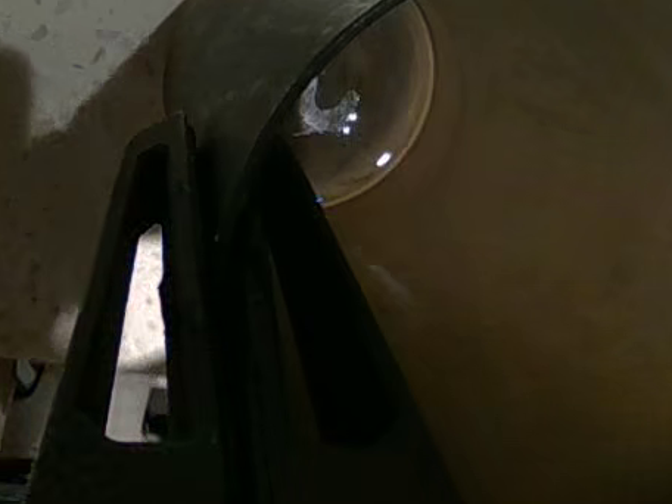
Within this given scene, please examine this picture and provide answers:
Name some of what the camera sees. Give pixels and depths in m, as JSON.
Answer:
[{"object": "cup wall", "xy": [597, 240], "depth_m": 0.166}]

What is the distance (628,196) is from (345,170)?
0.068m

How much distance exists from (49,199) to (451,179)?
0.090 m

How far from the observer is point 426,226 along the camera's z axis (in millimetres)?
196

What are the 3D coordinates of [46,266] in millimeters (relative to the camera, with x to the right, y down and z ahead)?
(-69, 4, 221)

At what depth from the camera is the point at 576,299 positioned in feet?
0.544

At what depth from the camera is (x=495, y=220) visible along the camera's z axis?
185mm

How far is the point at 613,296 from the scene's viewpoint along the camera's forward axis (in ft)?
0.530

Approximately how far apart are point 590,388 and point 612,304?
0.046 feet

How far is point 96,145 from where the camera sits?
0.213 metres

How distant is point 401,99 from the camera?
0.685ft

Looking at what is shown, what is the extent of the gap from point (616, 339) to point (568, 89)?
42 millimetres

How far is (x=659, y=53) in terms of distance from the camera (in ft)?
0.484

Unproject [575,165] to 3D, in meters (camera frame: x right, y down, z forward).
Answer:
(0.038, -0.015, 0.171)

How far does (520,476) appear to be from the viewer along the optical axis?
0.484ft
